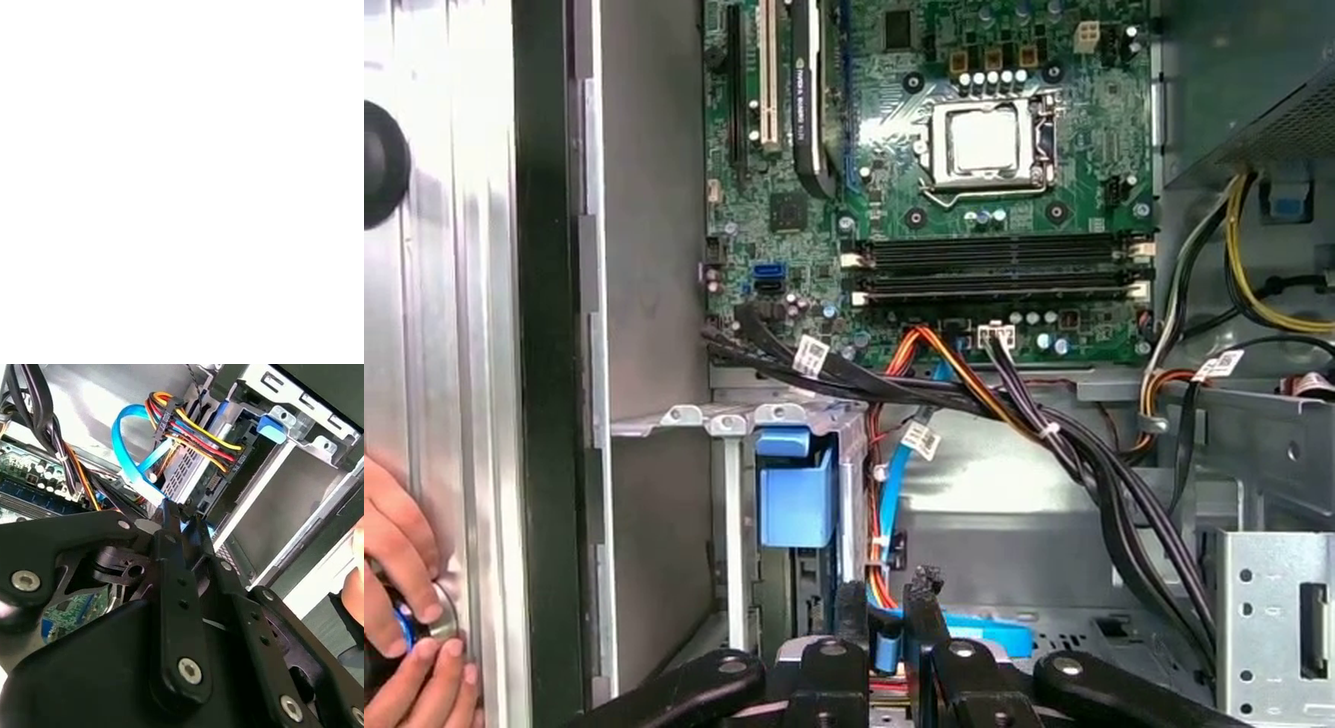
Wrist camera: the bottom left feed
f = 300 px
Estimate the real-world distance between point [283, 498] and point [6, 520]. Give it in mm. 290 mm
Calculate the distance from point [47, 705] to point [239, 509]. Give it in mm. It comes to 175 mm.
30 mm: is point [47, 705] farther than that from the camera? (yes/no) yes
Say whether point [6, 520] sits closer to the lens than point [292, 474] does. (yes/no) no
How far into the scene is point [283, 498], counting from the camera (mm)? Close to 267 mm.
